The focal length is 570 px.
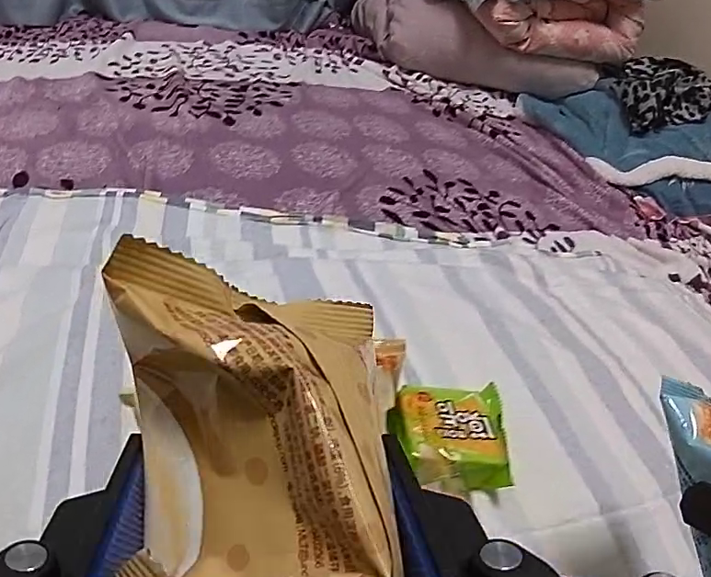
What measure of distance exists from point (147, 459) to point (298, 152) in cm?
72.8

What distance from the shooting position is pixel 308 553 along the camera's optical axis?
0.083 metres

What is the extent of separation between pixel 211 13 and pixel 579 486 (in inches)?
49.46

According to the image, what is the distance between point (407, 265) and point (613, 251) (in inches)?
18.30

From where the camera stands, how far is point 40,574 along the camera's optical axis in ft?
0.201

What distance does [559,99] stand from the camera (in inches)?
50.37

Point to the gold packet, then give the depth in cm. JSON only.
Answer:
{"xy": [265, 495], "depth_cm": 8.9}

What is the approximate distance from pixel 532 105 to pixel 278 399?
4.106 ft

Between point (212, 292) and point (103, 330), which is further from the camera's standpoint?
point (103, 330)

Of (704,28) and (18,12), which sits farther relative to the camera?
(704,28)

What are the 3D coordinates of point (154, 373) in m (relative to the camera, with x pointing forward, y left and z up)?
(0.095, 0.035, -0.015)

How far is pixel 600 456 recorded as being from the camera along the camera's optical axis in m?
0.356

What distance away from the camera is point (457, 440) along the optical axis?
0.306 metres

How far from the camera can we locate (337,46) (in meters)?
1.214

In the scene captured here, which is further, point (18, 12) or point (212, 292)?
point (18, 12)

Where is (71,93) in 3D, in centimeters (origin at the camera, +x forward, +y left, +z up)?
(77.8, 43.7, 31.7)

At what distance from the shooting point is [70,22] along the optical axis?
1.070m

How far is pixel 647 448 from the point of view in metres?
0.371
